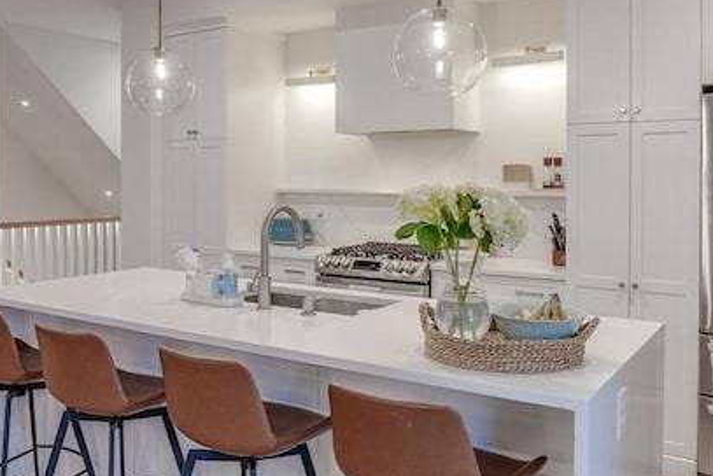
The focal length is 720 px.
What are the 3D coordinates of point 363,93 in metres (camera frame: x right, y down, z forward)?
(0.04, -0.95, 4.67)

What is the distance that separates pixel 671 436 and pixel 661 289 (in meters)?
0.70

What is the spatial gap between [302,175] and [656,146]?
2.72 m

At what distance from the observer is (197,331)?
2.35 meters

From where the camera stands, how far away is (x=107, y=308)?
2.71m

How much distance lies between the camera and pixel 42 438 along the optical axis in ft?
10.8

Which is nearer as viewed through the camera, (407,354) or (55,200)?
(407,354)

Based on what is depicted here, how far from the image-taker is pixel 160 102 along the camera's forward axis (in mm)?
3237

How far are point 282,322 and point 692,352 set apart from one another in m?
2.06

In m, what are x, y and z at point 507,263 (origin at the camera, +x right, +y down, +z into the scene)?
(0.88, 0.14, 4.33)

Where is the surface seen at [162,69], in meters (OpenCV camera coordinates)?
(-0.88, -0.76, 3.18)

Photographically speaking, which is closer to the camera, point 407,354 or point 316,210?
point 407,354

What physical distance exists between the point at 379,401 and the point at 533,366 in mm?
405

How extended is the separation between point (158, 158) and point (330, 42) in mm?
1532

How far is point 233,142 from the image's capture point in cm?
498

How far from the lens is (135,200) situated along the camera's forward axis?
209 inches

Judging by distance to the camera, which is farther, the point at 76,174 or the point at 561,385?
the point at 76,174

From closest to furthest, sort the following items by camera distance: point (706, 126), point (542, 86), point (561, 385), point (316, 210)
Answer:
point (561, 385), point (706, 126), point (542, 86), point (316, 210)

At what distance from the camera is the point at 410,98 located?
4499 mm

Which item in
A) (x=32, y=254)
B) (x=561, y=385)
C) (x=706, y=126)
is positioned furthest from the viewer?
(x=32, y=254)

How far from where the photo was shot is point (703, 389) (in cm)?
344

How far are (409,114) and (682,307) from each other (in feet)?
6.29

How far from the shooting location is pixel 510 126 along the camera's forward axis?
15.3 ft
